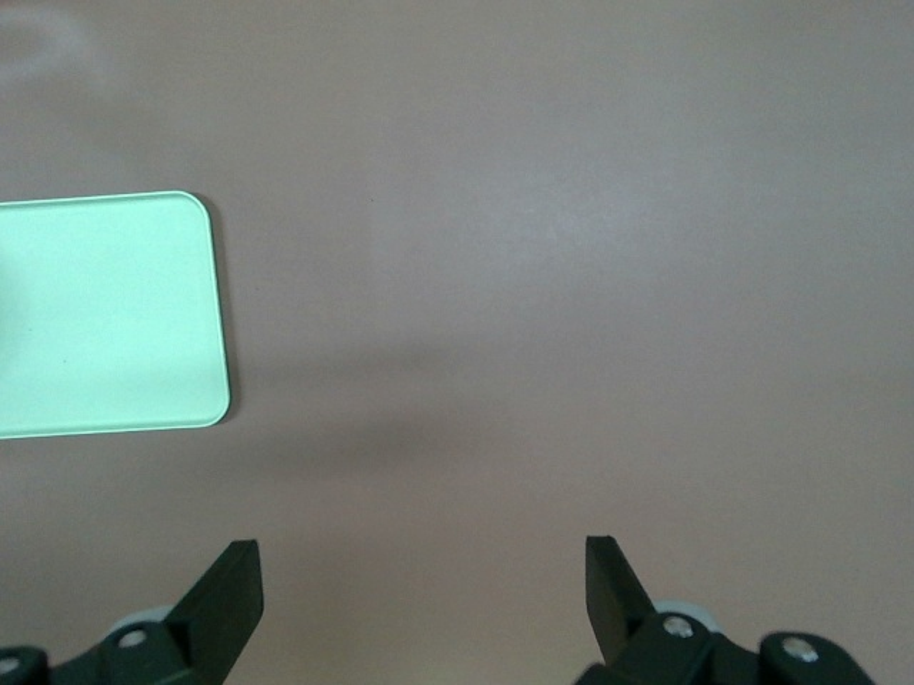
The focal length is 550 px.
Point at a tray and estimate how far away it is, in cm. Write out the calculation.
Pixel: (112, 348)
Edge pixels: (102, 198), (115, 431)
Size in the image = sqrt((115 - 102)**2 + (431 - 198)**2) = 233 px
Real size ~ 26.6 cm
Depth = focal length * real size / size in the image = 550 * 26.6 / 233 = 62.8 cm
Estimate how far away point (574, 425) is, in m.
0.633
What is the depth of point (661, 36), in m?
0.581
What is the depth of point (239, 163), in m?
0.605
